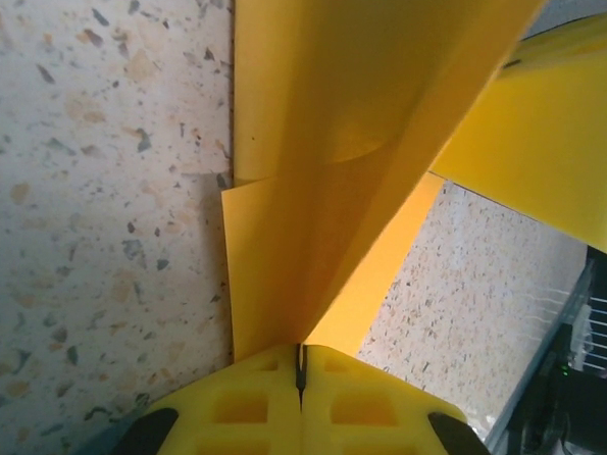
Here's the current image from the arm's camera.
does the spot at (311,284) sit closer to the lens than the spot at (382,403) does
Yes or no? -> No
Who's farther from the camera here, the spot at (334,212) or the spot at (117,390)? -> The spot at (334,212)
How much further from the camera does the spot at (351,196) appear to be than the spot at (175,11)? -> 2.2cm
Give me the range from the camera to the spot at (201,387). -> 7.0cm
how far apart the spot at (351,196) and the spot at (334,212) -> 0.5cm
